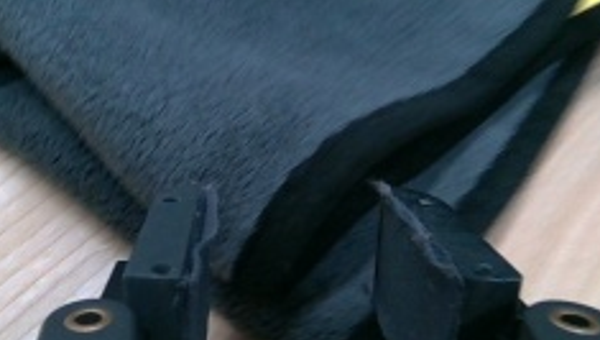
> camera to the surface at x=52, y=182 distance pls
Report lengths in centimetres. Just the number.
14.1
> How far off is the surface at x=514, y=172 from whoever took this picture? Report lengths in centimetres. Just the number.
16.4
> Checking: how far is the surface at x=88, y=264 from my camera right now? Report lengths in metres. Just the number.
0.129
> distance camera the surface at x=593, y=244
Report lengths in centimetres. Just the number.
16.0
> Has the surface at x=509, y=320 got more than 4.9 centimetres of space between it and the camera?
yes
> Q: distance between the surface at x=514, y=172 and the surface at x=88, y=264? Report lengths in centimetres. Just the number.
11.9
